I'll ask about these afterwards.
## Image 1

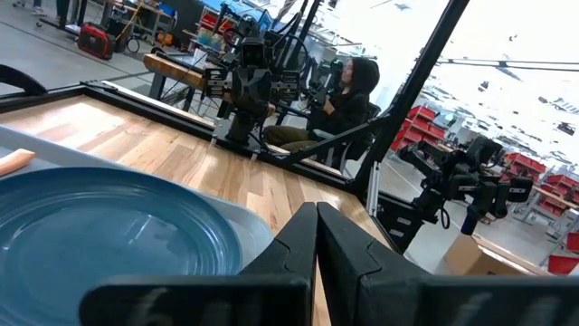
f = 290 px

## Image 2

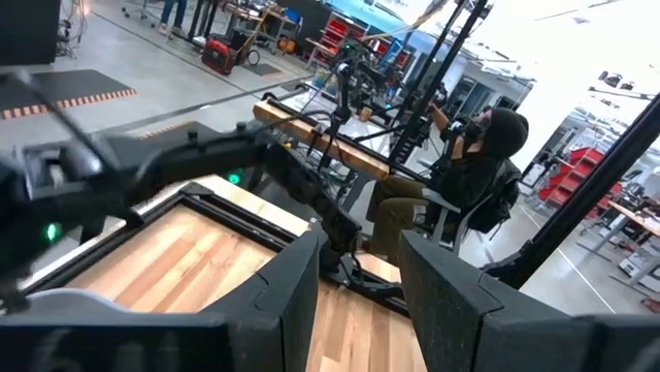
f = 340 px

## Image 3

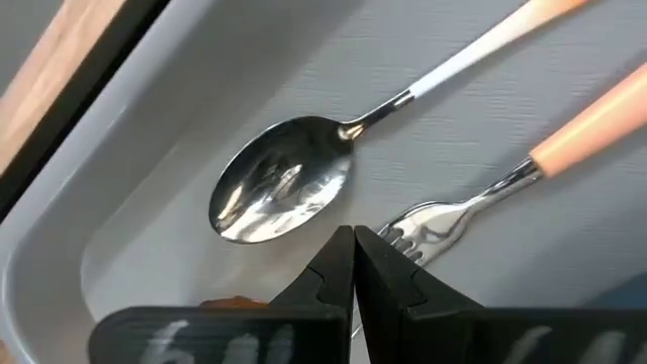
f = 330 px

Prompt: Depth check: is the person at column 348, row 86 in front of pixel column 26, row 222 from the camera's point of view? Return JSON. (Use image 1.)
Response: {"estimate": false}

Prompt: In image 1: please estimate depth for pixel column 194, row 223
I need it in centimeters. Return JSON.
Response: {"estimate_cm": 39.6}

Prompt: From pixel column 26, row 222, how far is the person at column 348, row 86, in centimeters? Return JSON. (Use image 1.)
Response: {"estimate_cm": 197.2}

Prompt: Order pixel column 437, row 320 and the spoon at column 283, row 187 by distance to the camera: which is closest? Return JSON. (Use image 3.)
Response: {"estimate": "pixel column 437, row 320"}

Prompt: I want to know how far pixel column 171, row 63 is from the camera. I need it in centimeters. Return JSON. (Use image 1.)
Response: {"estimate_cm": 171.0}

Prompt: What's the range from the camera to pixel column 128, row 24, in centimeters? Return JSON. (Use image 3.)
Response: {"estimate_cm": 8.8}

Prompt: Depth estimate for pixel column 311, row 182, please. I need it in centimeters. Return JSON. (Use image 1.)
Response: {"estimate_cm": 77.5}

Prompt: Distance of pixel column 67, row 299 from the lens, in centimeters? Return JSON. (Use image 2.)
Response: {"estimate_cm": 45.8}

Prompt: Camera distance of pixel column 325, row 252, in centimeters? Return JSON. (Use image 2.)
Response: {"estimate_cm": 75.4}

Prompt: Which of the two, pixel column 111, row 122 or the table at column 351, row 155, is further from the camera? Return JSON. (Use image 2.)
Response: {"estimate": "pixel column 111, row 122"}

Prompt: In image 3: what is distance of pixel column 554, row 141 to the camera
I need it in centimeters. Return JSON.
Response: {"estimate_cm": 10.1}

